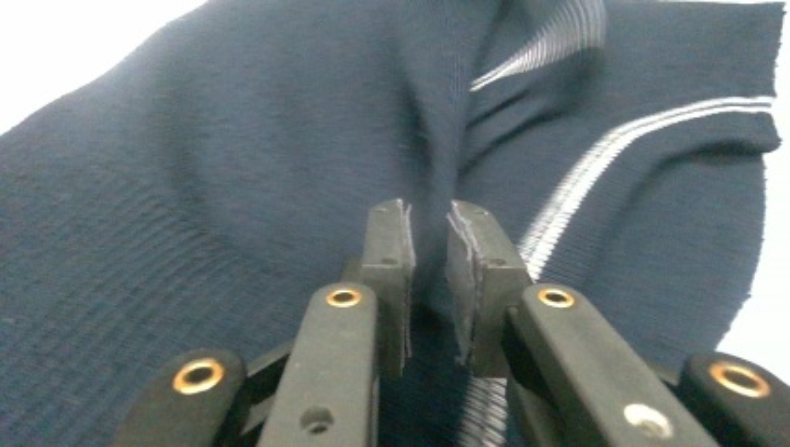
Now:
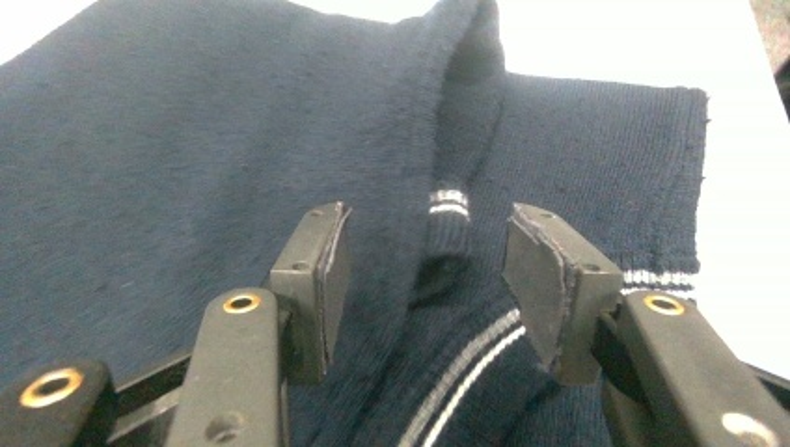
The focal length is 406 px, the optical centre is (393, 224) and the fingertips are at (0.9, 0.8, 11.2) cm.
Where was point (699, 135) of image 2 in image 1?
[775, 57]
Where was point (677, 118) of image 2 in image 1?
[756, 37]
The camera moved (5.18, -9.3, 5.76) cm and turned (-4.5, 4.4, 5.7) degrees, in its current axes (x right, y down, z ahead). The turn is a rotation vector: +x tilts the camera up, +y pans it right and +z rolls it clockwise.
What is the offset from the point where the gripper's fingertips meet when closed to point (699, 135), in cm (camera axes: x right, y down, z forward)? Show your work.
Match in image 1: (775, 57)
Lens distortion: small
With the camera's turn undone = (775, 57) rotated by (4.5, -4.4, -5.7) degrees = (714, -4)
Disparity in y = -4 - 135 = -139 px
Pixels from centre = -4 - 224 = -228 px
Depth = (focal length * move down - pixels from centre * move ahead) / disparity = (406 * (-9.3) - (-228) * 5.76) / (-139) = (-3775.8 - (-1313.28)) / (-139) = -2462.52 / (-139) = 17.7 cm
Right of the camera ≈ 13.5 cm
Down from the camera ≈ -4.0 cm
From the fingertips = (right, down, depth) - fingertips = (13.5, -4.0, 17.7) - (0.9, 0.8, 11.2) = (12.6, -4.8, 6.5) cm
Is that point where the fingertips would close? no
